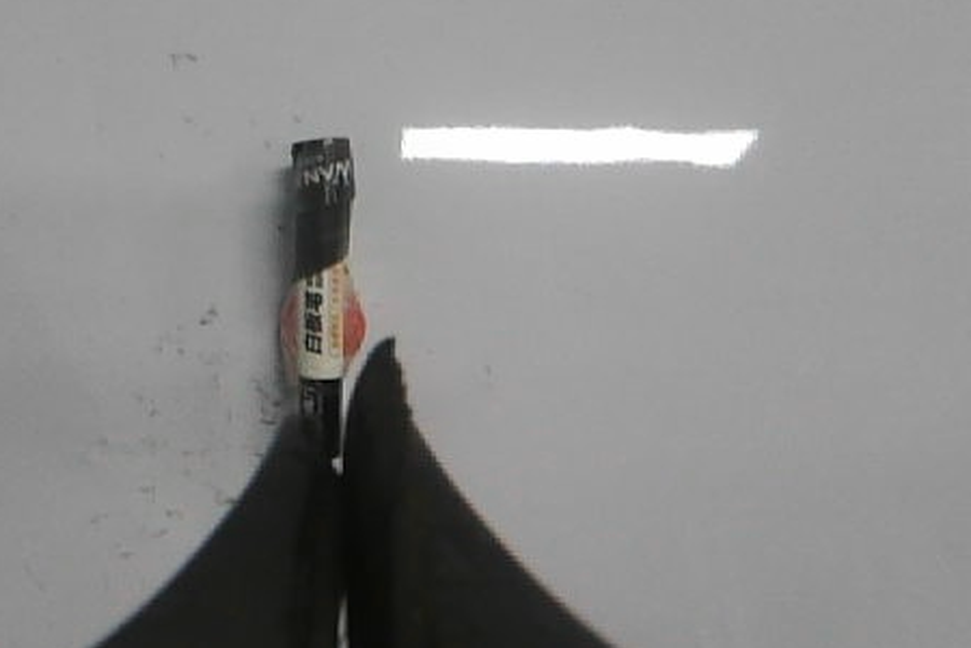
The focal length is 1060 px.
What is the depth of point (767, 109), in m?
0.372
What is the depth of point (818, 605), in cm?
38.8
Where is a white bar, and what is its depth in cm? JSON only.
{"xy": [605, 145], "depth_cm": 37.3}
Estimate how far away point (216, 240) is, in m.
0.373
